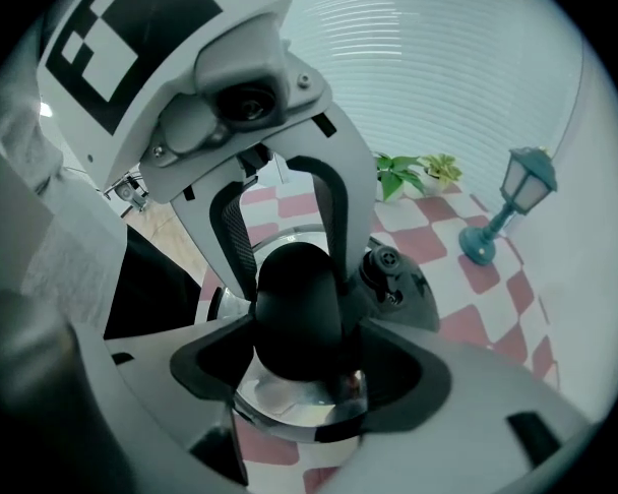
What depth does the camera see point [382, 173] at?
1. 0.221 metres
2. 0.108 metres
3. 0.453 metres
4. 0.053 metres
1.
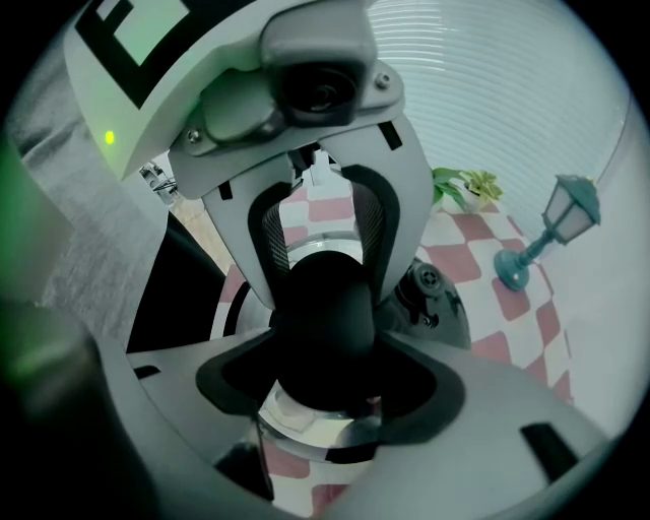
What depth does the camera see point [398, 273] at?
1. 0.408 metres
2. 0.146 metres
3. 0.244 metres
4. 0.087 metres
4.
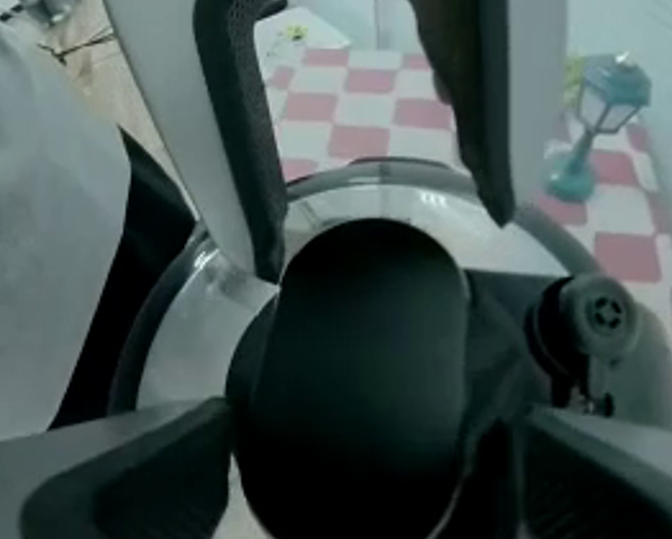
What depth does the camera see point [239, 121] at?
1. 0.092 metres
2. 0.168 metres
1.
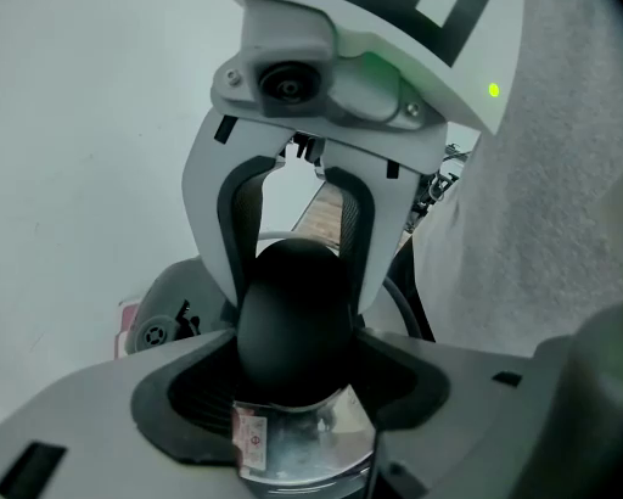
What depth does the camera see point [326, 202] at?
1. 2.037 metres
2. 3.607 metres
1.
